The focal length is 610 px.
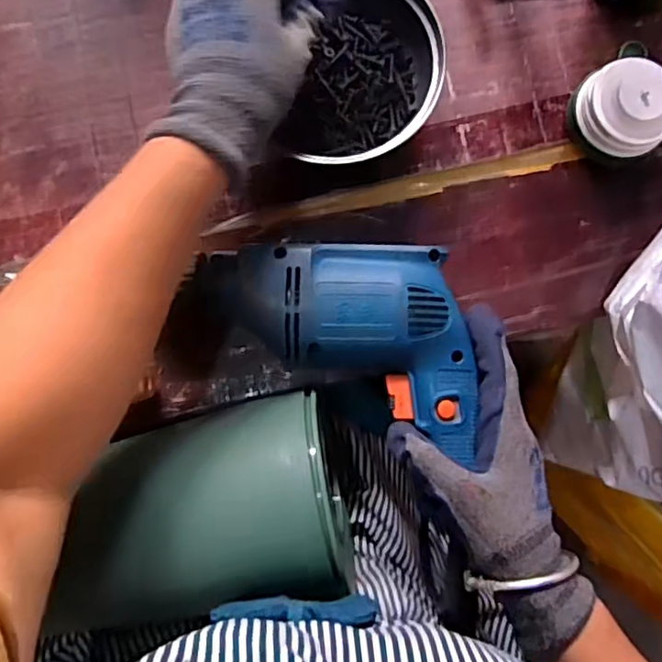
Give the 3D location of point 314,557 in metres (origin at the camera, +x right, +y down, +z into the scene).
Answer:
(-0.007, 0.126, 0.368)

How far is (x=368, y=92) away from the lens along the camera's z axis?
0.418 m

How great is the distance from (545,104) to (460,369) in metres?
0.227

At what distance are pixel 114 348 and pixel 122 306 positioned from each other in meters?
0.021

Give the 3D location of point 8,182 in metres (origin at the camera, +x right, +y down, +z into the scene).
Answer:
(-0.237, -0.113, 0.461)

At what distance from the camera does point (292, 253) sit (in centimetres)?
39.3

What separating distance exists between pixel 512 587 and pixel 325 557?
10.8cm

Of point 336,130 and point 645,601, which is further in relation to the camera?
point 645,601

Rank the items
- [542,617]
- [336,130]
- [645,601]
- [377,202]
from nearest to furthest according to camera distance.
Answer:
[542,617]
[336,130]
[377,202]
[645,601]

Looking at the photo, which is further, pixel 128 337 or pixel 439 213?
pixel 439 213

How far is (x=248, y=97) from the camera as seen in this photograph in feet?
1.027

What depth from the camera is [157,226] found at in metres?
0.309

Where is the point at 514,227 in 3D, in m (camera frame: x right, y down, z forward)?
(0.141, -0.081, 0.449)

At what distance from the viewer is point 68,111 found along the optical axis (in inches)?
18.24

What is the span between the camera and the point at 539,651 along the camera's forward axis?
35.9 cm

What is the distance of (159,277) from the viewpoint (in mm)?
319

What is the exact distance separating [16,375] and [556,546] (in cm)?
30.5

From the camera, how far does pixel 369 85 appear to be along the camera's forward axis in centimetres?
41.9

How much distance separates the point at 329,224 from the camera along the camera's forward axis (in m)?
0.458

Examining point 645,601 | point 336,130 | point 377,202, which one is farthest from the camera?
point 645,601

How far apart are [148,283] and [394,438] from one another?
0.600ft

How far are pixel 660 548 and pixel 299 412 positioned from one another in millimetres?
410
